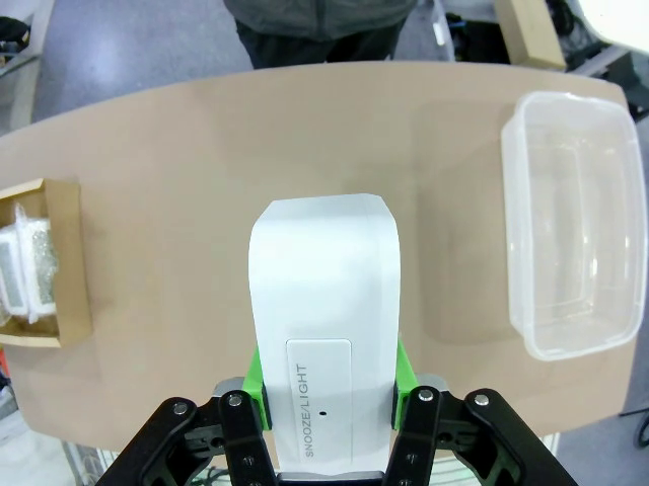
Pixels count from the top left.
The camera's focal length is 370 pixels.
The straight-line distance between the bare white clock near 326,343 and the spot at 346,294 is 17 mm.
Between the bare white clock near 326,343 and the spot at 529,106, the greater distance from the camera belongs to the spot at 529,106.
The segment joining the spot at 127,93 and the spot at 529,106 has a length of 1638 mm.
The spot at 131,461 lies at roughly 78 mm from the camera.
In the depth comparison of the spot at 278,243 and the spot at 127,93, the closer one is the spot at 278,243.
